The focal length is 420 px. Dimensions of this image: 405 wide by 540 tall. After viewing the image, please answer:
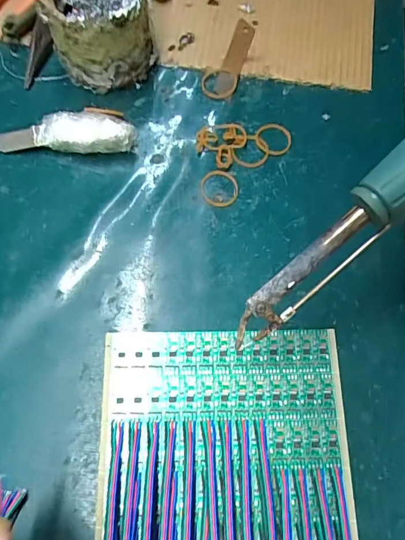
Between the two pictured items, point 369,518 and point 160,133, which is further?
point 160,133

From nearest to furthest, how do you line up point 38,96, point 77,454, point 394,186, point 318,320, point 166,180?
point 394,186
point 77,454
point 318,320
point 166,180
point 38,96

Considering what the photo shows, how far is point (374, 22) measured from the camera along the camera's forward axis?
17.93 inches

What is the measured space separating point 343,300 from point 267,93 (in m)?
0.208

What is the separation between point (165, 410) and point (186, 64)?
0.316 metres

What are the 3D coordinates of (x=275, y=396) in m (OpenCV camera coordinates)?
(0.051, 0.089, 0.283)

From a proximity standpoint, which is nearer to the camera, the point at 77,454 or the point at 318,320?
the point at 77,454

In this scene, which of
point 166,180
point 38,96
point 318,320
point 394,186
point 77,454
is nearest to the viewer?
point 394,186

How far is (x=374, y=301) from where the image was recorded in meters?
0.320

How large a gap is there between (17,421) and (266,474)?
0.561 feet

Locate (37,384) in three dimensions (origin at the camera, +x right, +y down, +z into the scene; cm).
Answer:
(-11.4, 8.1, 28.6)

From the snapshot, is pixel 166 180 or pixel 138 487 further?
pixel 166 180

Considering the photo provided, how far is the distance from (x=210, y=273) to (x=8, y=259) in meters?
0.154

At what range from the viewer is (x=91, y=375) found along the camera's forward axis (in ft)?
0.955

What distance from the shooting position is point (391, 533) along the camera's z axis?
243 millimetres

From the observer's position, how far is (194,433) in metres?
0.271

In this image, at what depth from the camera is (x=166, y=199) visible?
0.359 metres

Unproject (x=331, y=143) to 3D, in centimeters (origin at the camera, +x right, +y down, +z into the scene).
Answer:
(11.3, -10.5, 39.1)

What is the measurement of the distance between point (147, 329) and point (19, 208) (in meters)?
0.146

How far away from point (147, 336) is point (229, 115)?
0.699 feet

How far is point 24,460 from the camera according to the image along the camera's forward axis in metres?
0.263

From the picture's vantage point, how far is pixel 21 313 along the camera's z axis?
1.015 ft

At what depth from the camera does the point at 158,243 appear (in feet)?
1.123
